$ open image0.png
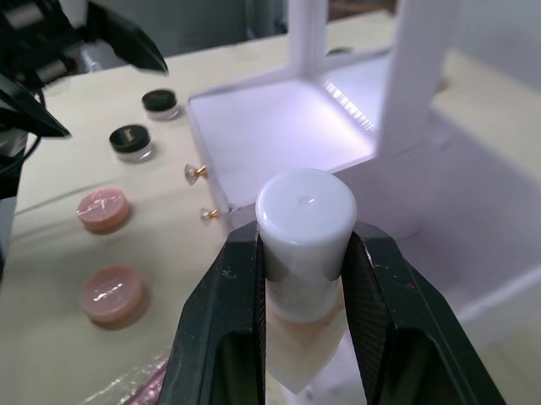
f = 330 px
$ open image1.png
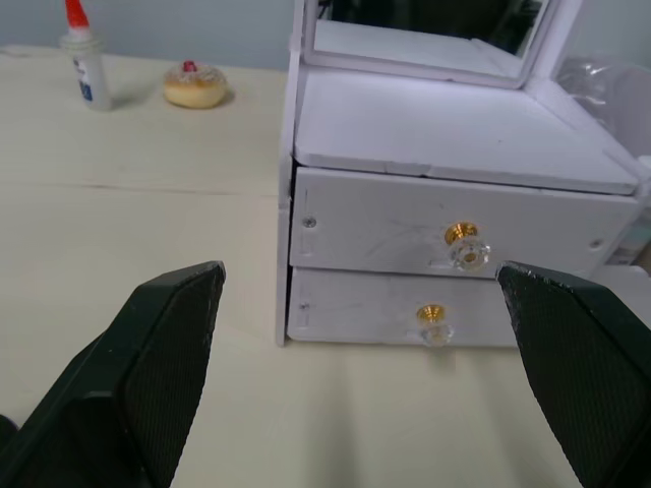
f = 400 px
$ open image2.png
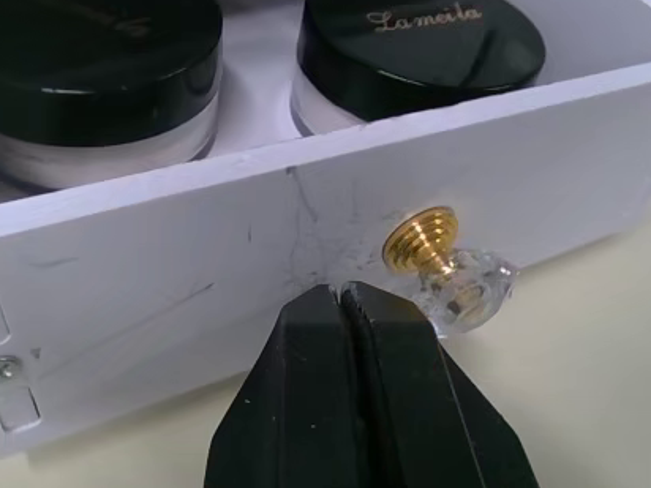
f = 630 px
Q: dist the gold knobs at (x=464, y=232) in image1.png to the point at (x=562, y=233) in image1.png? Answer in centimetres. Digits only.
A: 5
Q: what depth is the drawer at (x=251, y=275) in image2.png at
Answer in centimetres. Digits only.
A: 9
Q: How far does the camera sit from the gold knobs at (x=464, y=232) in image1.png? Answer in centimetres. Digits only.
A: 18
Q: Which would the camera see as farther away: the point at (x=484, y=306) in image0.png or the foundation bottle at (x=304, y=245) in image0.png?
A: point at (x=484, y=306) in image0.png
